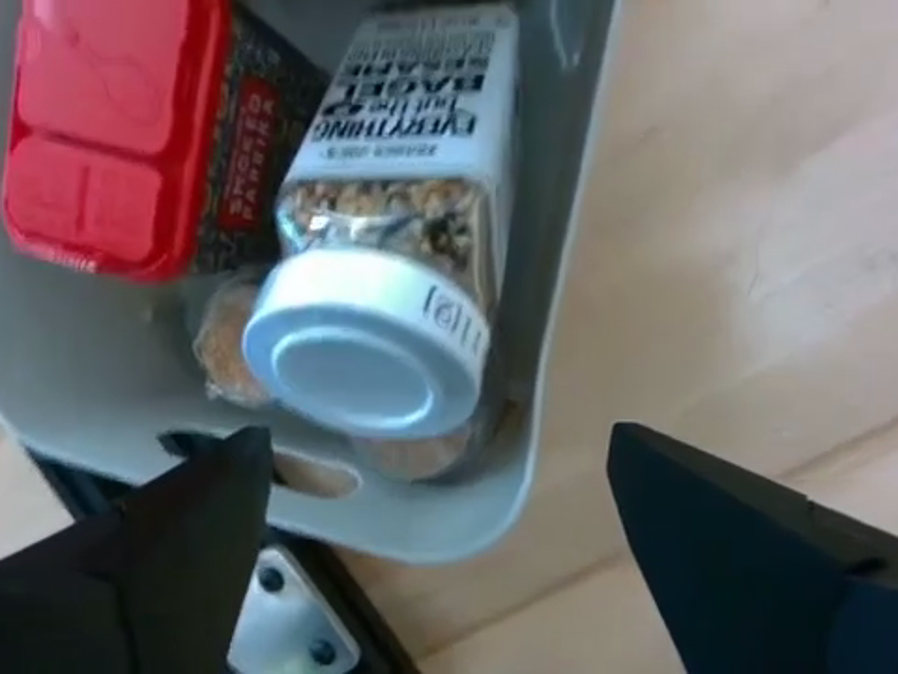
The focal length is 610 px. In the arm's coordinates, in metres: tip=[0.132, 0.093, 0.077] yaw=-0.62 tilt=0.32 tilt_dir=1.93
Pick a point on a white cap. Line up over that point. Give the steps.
White cap: pixel (358, 352)
Going straight down, the gripper lands at: (448, 438)
Error right in the image ≈ -0.014 m
Error up in the image ≈ 0.017 m
Image right, in the arm's axes = (cos(yaw), sin(yaw)) = (cos(-0.62), sin(-0.62)) = (0.814, -0.581)
Image up, in the arm's axes = (-sin(yaw), cos(yaw)) = (0.581, 0.814)
Move = error right · image right + error up · image up = -0.014 · (0.814, -0.581) + 0.017 · (0.581, 0.814) = (-0.002, 0.022) m
Goal = tip + move = (0.132, 0.093) + (-0.002, 0.022) = (0.130, 0.115) m
Distance to move = √((-0.002)² + 0.022²) = 0.022 m
Lined up before the move (within 0.02 m)? 0.022 ≥ 0.02, so no
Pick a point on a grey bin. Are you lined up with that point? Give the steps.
Grey bin: pixel (464, 512)
Going straight down, the gripper lands at: (448, 438)
Error right in the image ≈ 0.001 m
Error up in the image ≈ -0.025 m
Image right, in the arm's axes = (cos(yaw), sin(yaw)) = (cos(-0.62), sin(-0.62)) = (0.814, -0.581)
Image up, in the arm's axes = (-sin(yaw), cos(yaw)) = (0.581, 0.814)
Move = error right · image right + error up · image up = 0.001 · (0.814, -0.581) + (-0.025) · (0.581, 0.814) = (-0.014, -0.021) m
Goal = tip + move = (0.132, 0.093) + (-0.014, -0.021) = (0.118, 0.072) m
Distance to move = √((-0.014)² + (-0.021)²) = 0.025 m
Lined up (within 0.02 m)? 0.025 ≥ 0.02, so no
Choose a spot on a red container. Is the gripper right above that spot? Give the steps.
Red container: pixel (103, 122)
Going straight down, the gripper lands at: (448, 438)
Error right in the image ≈ -0.075 m
Error up in the image ≈ 0.062 m
Image right, in the arm's axes = (cos(yaw), sin(yaw)) = (cos(-0.62), sin(-0.62)) = (0.814, -0.581)
Image up, in the arm's axes = (-sin(yaw), cos(yaw)) = (0.581, 0.814)
Move = error right · image right + error up · image up = -0.075 · (0.814, -0.581) + 0.062 · (0.581, 0.814) = (-0.025, 0.094) m
Goal = tip + move = (0.132, 0.093) + (-0.025, 0.094) = (0.107, 0.187) m
Distance to move = √((-0.025)² + 0.094²) = 0.097 m
Lined up (within 0.02 m)? 0.097 ≥ 0.02, so no
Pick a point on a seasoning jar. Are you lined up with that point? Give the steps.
Seasoning jar: pixel (391, 169)
Going straight down, the gripper lands at: (448, 438)
Error right in the image ≈ -0.011 m
Error up in the image ≈ 0.050 m
Image right, in the arm's axes = (cos(yaw), sin(yaw)) = (cos(-0.62), sin(-0.62)) = (0.814, -0.581)
Image up, in the arm's axes = (-sin(yaw), cos(yaw)) = (0.581, 0.814)
Move = error right · image right + error up · image up = -0.011 · (0.814, -0.581) + 0.050 · (0.581, 0.814) = (0.020, 0.047) m
Goal = tip + move = (0.132, 0.093) + (0.020, 0.047) = (0.152, 0.140) m
Distance to move = √(0.020² + 0.047²) = 0.051 m
Lined up (within 0.02 m)? 0.051 ≥ 0.02, so no
